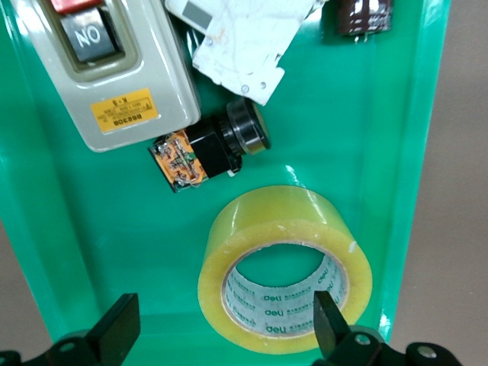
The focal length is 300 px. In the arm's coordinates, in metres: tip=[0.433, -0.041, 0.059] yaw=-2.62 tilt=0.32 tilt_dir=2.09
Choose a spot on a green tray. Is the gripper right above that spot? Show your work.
Green tray: pixel (99, 228)
Spot straight below the gripper: (229, 275)
Offset right in the image: about -0.099 m
Offset up in the image: about 0.008 m
Image right, in the arm's axes = (cos(yaw), sin(yaw)) = (cos(-2.62), sin(-2.62)) = (-0.867, -0.498)
Image up, in the arm's axes = (-sin(yaw), cos(yaw)) = (0.498, -0.867)
Move = offset right * image right + offset up * image up = -0.099 * (-0.867, -0.498) + 0.008 * (0.498, -0.867) = (0.090, 0.042) m
New position = tip + move = (0.433, -0.041) + (0.090, 0.042) = (0.523, 0.001) m
Distance to move = sqrt(0.090^2 + 0.042^2) = 0.099 m
Lined up (within 0.02 m)? 0.099 >= 0.02, so no
